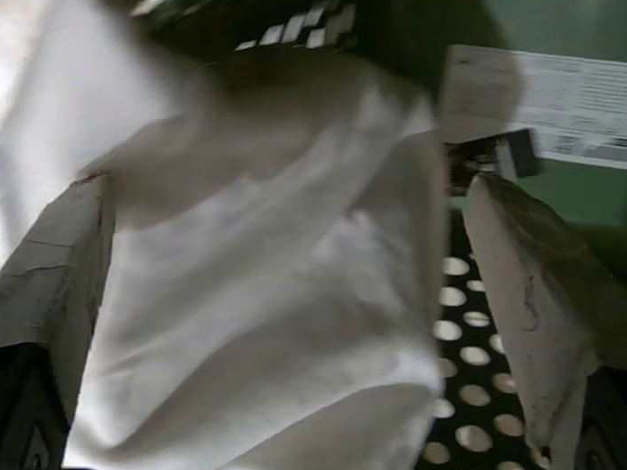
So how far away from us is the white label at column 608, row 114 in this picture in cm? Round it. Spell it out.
Forty-one centimetres.
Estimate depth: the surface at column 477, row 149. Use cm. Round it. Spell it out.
Forty-four centimetres.
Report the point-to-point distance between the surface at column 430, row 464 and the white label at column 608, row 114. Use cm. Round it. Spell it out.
Twenty-five centimetres.
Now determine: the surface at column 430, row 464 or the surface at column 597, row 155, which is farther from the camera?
The surface at column 597, row 155.
